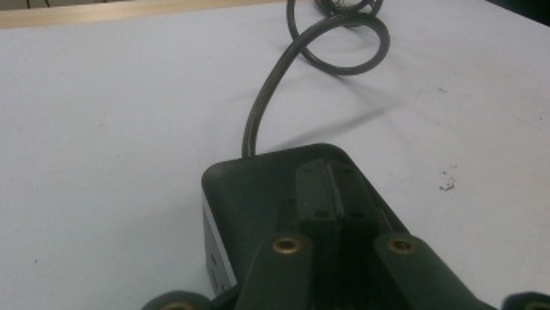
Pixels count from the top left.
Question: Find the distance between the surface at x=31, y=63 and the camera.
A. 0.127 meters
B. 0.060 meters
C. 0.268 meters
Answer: C

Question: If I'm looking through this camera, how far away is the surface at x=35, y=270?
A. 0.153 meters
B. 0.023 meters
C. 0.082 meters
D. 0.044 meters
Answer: A

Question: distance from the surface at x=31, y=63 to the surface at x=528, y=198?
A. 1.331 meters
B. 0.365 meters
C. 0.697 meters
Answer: B

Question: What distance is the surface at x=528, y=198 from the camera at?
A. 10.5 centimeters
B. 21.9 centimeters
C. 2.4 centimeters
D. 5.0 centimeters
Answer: B

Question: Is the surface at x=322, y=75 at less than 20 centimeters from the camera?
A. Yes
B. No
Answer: B

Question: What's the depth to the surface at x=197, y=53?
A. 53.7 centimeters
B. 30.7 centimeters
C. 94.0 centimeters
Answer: B

